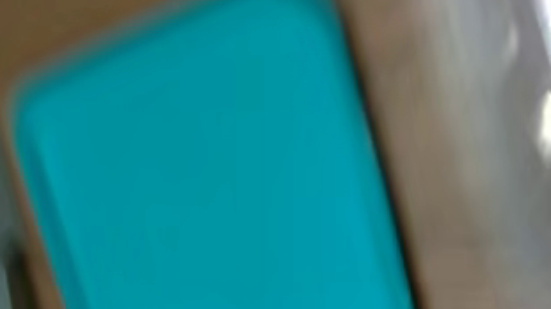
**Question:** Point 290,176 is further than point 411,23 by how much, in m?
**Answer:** 0.047 m

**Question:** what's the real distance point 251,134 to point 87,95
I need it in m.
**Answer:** 0.152 m

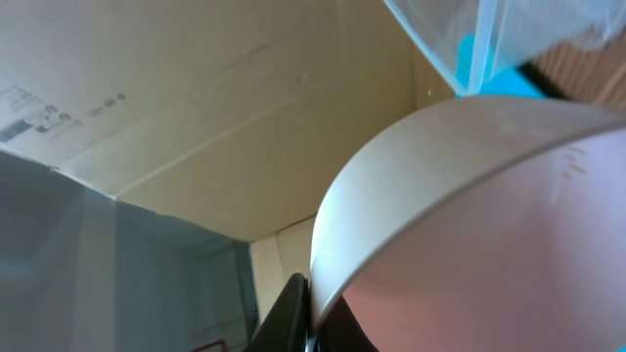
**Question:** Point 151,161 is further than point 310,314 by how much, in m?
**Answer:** 0.596 m

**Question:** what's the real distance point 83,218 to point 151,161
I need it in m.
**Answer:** 1.832 m

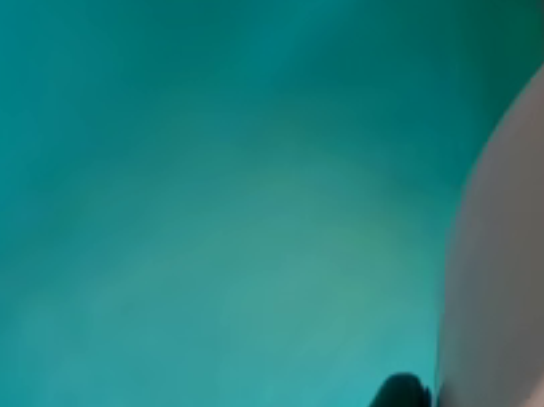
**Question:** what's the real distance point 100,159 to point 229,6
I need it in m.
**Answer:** 0.047 m

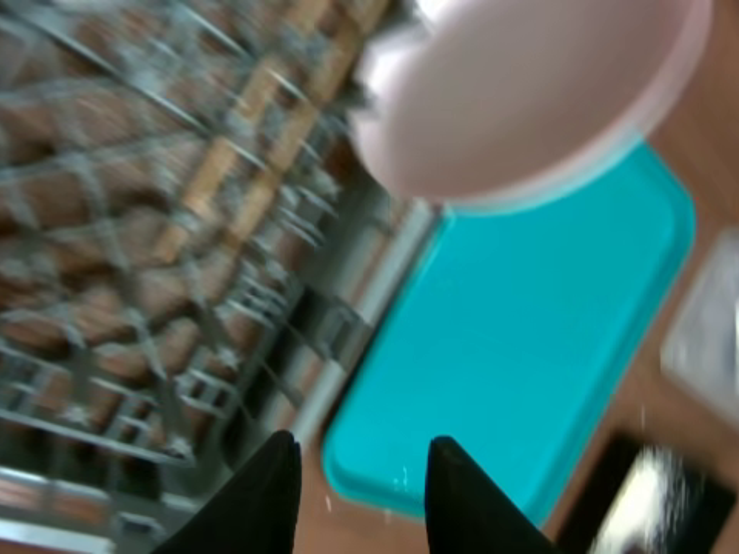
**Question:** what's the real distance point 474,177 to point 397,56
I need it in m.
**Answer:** 0.110 m

